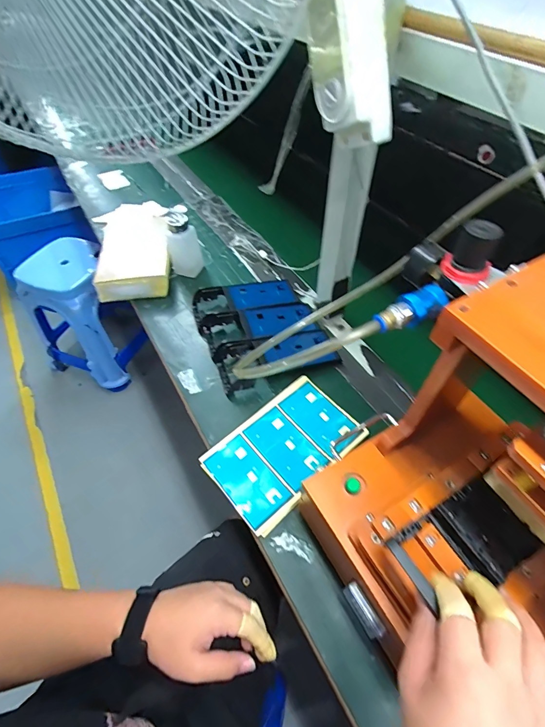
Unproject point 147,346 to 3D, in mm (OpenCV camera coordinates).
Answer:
(-526, -73, 1526)

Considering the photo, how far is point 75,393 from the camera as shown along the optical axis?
1.611m

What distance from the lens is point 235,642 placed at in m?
0.408

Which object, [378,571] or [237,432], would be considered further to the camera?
[237,432]

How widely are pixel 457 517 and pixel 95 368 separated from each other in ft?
4.575

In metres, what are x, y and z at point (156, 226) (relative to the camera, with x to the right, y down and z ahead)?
(-0.320, -0.378, 0.996)

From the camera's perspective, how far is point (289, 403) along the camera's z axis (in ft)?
2.015

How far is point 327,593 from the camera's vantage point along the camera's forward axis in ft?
1.513

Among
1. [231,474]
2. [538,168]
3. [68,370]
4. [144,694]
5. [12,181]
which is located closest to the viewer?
[538,168]

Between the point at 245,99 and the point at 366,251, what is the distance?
1.155 feet

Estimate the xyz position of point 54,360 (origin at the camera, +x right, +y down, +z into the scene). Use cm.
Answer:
(-92.7, -1.2, 154.4)

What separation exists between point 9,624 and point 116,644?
0.108 metres

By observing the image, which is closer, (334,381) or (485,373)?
(485,373)

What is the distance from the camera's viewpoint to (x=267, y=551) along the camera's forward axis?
488mm

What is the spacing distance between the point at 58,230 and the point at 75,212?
11.4 cm

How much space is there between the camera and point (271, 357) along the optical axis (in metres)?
0.640

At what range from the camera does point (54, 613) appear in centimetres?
39.0

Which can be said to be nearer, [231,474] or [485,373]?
[485,373]

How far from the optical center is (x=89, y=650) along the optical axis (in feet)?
1.274

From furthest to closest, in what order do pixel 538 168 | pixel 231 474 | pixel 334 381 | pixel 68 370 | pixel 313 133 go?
1. pixel 68 370
2. pixel 313 133
3. pixel 334 381
4. pixel 231 474
5. pixel 538 168

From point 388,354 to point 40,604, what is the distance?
0.599m

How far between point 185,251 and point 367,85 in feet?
1.681

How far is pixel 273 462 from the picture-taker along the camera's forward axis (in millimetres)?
556
